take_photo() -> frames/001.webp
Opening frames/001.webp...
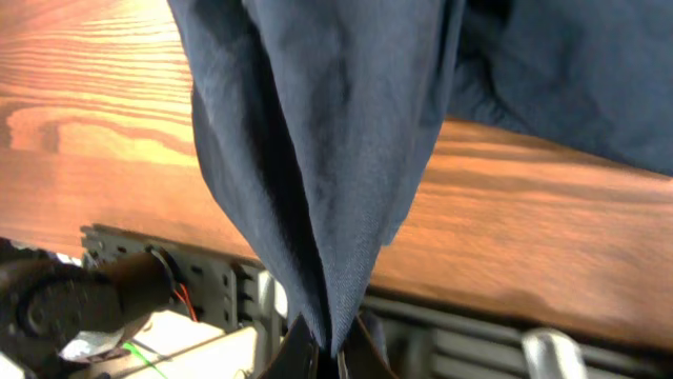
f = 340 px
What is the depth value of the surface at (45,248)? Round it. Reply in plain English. Depth: 49 centimetres.
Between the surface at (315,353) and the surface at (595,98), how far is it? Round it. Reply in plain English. About 21 centimetres, straight-line.
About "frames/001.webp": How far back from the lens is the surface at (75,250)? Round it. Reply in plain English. Close to 46 centimetres.
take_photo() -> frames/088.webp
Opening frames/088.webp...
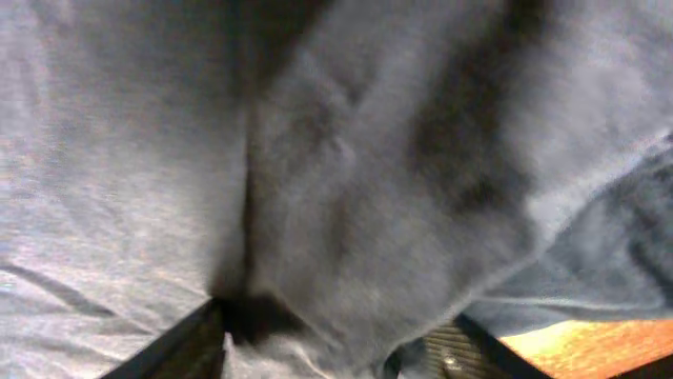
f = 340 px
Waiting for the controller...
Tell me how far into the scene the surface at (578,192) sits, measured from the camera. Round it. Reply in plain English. Around 6 centimetres.
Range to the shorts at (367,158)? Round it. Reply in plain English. Around 6 centimetres.
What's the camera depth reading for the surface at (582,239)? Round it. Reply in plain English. That's 8 centimetres.
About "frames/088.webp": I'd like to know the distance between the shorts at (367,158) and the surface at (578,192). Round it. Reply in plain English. Looks like 4 centimetres.
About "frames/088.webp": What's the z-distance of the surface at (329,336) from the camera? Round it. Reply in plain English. Estimated at 10 centimetres.
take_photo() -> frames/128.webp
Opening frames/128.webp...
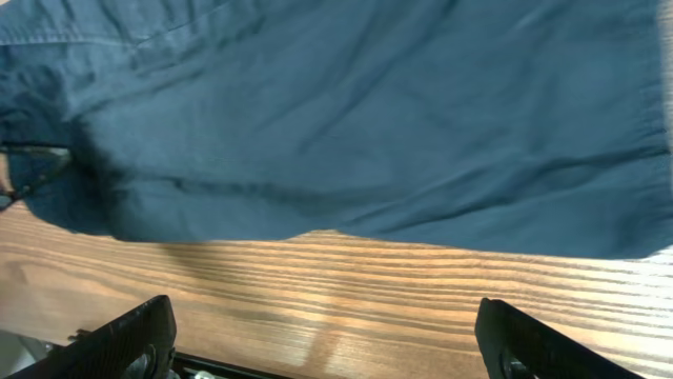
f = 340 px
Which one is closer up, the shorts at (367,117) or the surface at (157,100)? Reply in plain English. The nearer one is the shorts at (367,117).
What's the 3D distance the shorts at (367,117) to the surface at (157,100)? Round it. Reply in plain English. I'd say 18 centimetres.
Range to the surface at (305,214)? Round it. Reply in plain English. Maybe 27 centimetres.
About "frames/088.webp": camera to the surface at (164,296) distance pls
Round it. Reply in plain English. It's 9 centimetres away.
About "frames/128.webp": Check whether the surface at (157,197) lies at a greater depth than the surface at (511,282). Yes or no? yes
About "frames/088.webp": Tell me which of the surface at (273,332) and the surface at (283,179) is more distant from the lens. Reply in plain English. The surface at (273,332) sits farther back.
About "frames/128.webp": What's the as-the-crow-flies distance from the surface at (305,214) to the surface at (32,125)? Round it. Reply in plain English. 30 centimetres or so.
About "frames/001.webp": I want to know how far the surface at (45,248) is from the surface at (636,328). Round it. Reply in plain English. Somewhere around 67 centimetres.
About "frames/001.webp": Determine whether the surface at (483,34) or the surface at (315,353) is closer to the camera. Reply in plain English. The surface at (315,353) is closest.
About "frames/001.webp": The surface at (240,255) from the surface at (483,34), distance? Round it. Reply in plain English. Best guess: 27 centimetres.
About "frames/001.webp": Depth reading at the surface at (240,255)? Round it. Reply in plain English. I'd say 33 centimetres.
